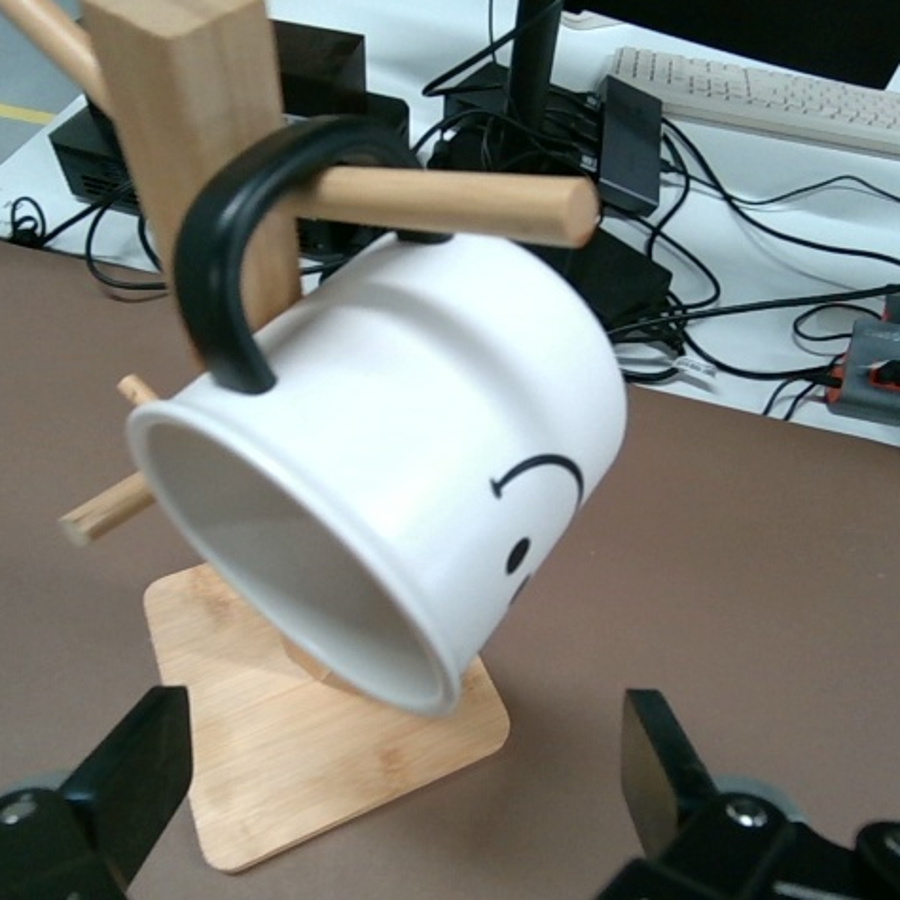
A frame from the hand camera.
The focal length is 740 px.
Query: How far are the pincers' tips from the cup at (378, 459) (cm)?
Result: Approx. 6.8 cm
